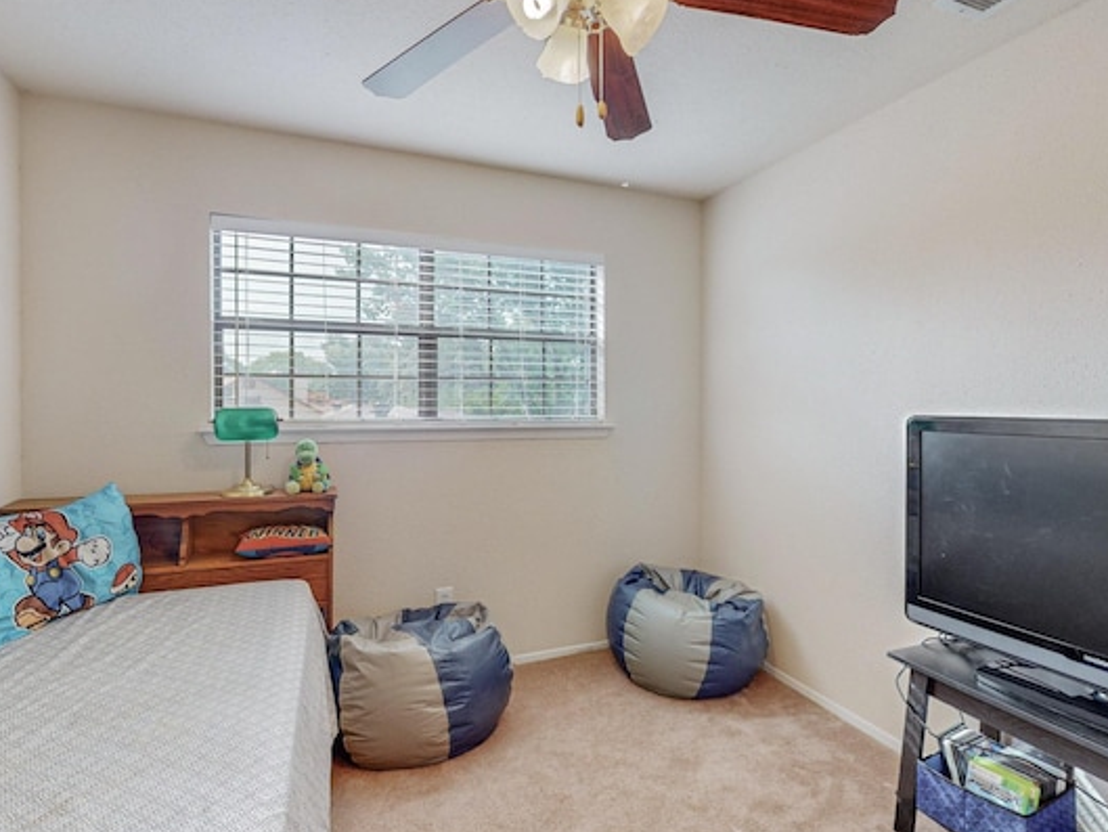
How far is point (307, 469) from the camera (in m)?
2.46
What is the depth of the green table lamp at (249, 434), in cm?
230.5
